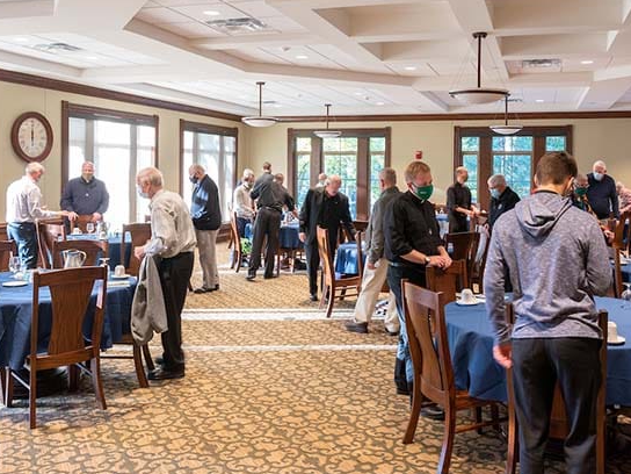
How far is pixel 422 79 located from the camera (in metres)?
11.3

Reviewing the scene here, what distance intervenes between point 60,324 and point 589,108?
13142 mm

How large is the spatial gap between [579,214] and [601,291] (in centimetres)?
30

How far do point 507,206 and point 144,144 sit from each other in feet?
24.8

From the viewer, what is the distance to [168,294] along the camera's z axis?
206 inches

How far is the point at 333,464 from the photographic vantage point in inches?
148

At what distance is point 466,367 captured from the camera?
351 cm

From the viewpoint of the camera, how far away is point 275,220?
10.3m

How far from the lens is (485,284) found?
2853 millimetres

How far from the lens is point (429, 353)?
143 inches

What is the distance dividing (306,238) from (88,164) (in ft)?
11.1

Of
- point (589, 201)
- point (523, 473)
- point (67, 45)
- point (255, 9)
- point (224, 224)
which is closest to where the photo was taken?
point (523, 473)

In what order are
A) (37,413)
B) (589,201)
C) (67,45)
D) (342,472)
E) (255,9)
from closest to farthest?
(342,472) → (37,413) → (255,9) → (67,45) → (589,201)

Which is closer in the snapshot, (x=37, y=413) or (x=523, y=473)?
(x=523, y=473)

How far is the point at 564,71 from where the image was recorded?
34.6ft

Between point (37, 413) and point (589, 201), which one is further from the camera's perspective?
point (589, 201)

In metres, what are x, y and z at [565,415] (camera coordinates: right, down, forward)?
(1.05, 0.75, 3.00)

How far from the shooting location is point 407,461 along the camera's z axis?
375cm

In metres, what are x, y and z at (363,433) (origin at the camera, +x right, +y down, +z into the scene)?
(0.28, 1.13, 4.18)

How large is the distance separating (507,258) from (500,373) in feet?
2.64

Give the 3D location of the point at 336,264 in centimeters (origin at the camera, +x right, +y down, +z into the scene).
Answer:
(24, 30, 793)

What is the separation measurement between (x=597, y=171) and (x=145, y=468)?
874cm

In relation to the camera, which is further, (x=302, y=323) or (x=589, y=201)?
(x=589, y=201)
